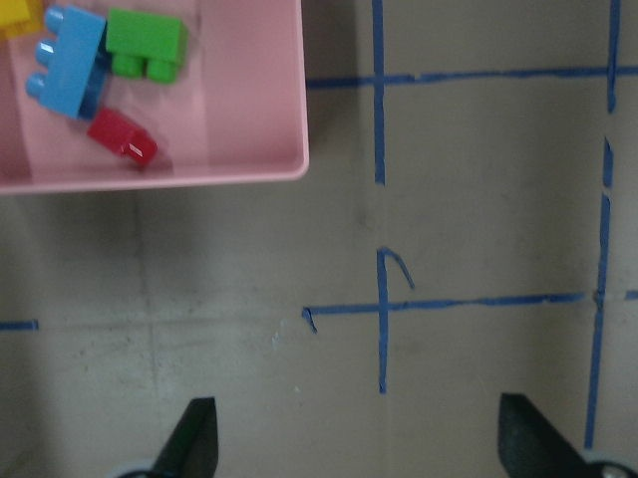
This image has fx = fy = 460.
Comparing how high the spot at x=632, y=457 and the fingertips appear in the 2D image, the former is lower.
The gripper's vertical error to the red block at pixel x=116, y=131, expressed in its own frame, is 12.6cm up.
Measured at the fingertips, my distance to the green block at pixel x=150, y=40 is 38.0cm.
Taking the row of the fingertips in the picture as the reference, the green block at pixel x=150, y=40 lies above it.
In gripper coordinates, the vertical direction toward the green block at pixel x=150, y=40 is up.
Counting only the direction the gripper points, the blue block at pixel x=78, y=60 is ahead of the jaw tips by 27.4cm.
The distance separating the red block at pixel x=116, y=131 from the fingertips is 37.1cm.
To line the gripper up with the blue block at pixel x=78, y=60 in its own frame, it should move 23.0cm left and 18.9cm up.
